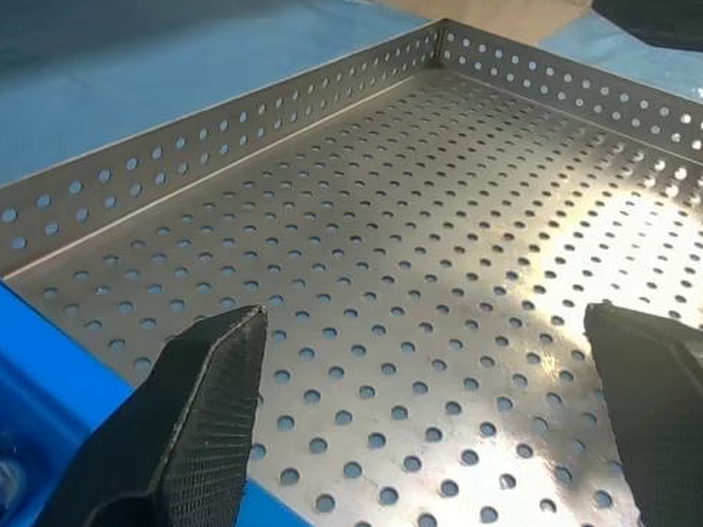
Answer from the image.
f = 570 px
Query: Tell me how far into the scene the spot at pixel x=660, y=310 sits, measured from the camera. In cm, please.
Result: approximately 27.2 centimeters
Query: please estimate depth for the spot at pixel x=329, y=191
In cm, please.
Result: approximately 32.4 centimeters
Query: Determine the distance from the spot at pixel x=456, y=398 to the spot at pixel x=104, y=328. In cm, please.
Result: approximately 14.4 centimeters
